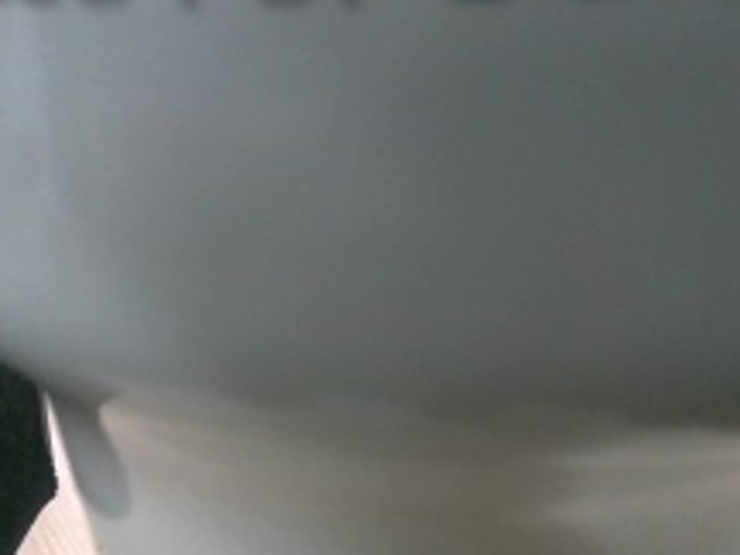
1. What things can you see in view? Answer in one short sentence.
I see a large, blurry grey rounded surface with dark marks at the top edge, a paler surface below it, and a dark patch and a bit of light pinkish-tan surface at the lower left.
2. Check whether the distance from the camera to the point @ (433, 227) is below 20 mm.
no
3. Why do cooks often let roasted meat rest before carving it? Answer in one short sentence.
Resting helps the meat hold on to its juices when it's cut.
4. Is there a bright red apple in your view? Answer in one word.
No
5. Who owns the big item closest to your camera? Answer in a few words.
Can't tell from the photo.
